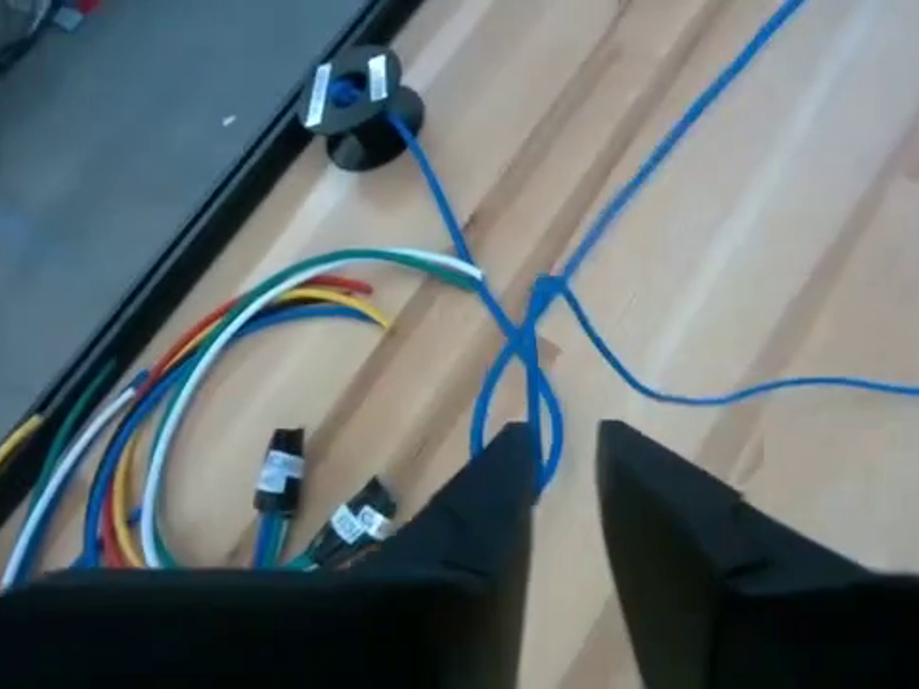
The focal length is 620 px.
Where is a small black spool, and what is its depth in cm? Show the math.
Position in the image: (355, 96)
Endpoints: (333, 60), (389, 162)
Apparent size = sqrt((389 - 333)^2 + (162 - 60)^2) = 116 px
Physical size ≈ 7.1 cm
Distance from the camera = focal length * physical size / apparent size = 620 * 7.1 / 116 = 37.9 cm
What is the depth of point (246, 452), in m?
0.31
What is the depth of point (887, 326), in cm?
24.7
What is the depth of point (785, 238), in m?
0.28
